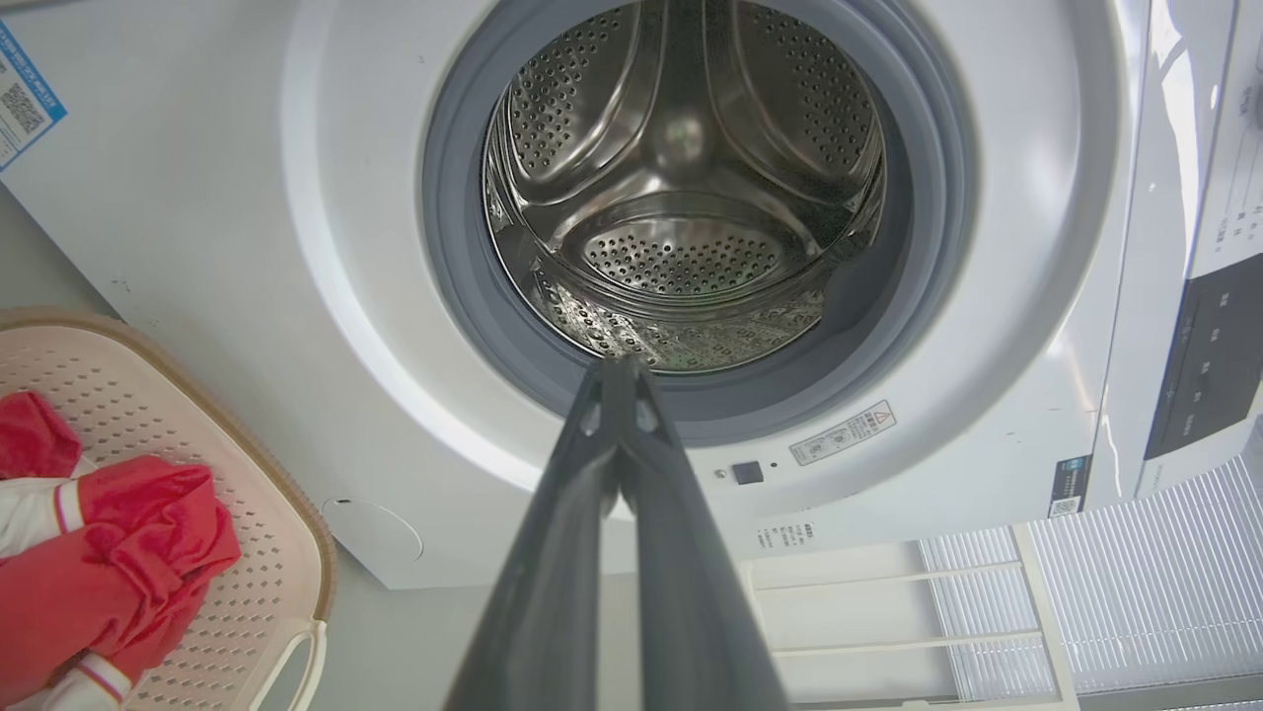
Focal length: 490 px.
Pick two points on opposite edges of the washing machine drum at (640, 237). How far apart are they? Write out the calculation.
Physical size ≈ 31.2 cm
Edges: (451, 306), (905, 143)
Apparent size = √((905 − 451)² + (306 − 143)²) = 482 px
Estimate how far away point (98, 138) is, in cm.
29.8
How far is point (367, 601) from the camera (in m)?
0.570
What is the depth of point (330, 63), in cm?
27.7
